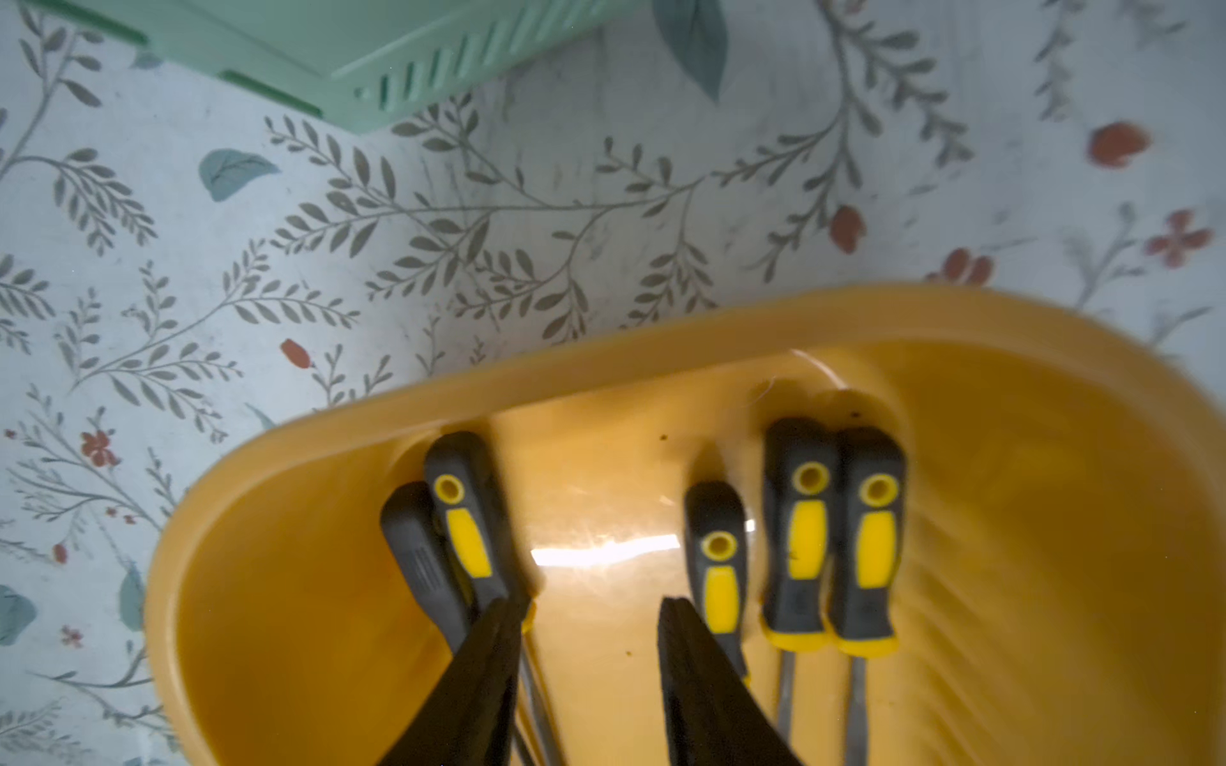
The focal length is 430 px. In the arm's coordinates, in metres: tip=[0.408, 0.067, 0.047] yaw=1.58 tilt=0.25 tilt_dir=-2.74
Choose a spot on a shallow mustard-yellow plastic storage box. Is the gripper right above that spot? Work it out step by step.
Shallow mustard-yellow plastic storage box: pixel (1057, 608)
Spot straight below the gripper: (608, 524)
Gap right in the image ≈ 0.086 m
Gap up in the image ≈ 0.014 m, after correcting for the viewing angle (in raw pixels, the point is below the landing spot)
Image right, in the arm's axes = (cos(yaw), sin(yaw)) = (cos(1.58), sin(1.58)) = (-0.009, 1.000)
Image up, in the arm's axes = (-sin(yaw), cos(yaw)) = (-1.000, -0.009)
Move = gap right × image right + gap up × image up = 0.086 × (-0.009, 1.000) + 0.014 × (-1.000, -0.009) = (-0.015, 0.086) m
Target = tip + move = (0.408, 0.067) + (-0.015, 0.086) = (0.393, 0.153) m
Length of the move = √((-0.015)² + 0.086²) = 0.087 m
Lined up (within 0.02 m)? 0.087 ≥ 0.02, so no
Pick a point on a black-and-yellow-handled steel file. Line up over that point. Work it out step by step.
Black-and-yellow-handled steel file: pixel (717, 551)
Spot straight below the gripper: (608, 524)
Gap right in the image ≈ 0.029 m
Gap up in the image ≈ 0.004 m
Image right, in the arm's axes = (cos(yaw), sin(yaw)) = (cos(1.58), sin(1.58)) = (-0.009, 1.000)
Image up, in the arm's axes = (-sin(yaw), cos(yaw)) = (-1.000, -0.009)
Move = gap right × image right + gap up × image up = 0.029 × (-0.009, 1.000) + 0.004 × (-1.000, -0.009) = (-0.004, 0.029) m
Target = tip + move = (0.408, 0.067) + (-0.004, 0.029) = (0.404, 0.096) m
Length of the move = √((-0.004)² + 0.029²) = 0.029 m
Lined up already (within 0.02 m)? 0.029 ≥ 0.02, so no
